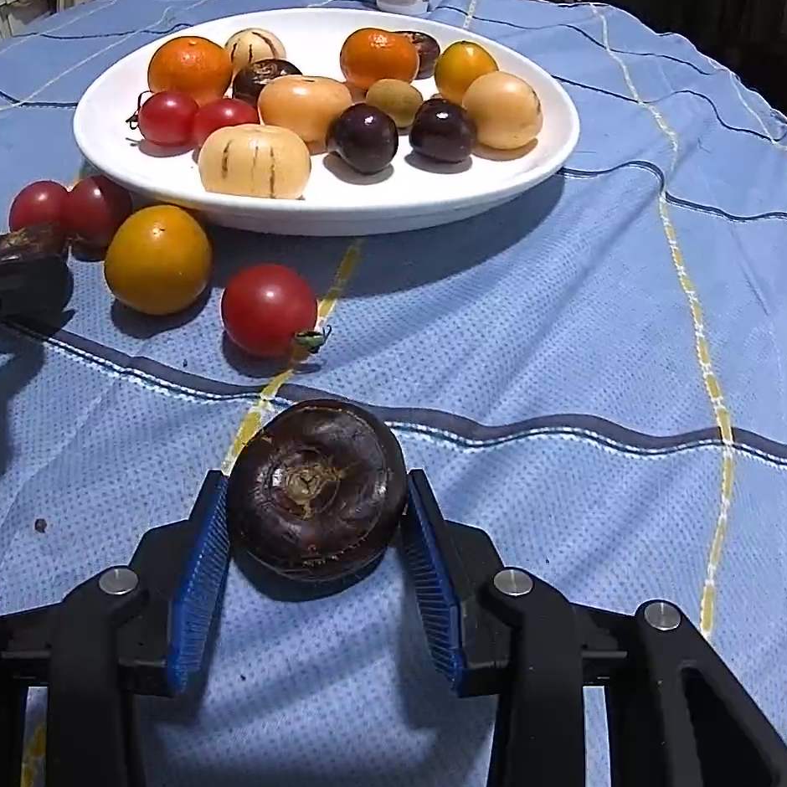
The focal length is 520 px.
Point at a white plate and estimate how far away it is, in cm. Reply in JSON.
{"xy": [414, 198], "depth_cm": 15.9}
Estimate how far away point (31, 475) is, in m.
0.139
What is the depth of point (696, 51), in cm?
42.4
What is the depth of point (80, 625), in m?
0.063
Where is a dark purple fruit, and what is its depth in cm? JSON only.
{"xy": [442, 133], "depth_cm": 21.0}
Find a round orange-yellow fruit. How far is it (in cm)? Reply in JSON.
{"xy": [158, 258], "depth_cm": 15.7}
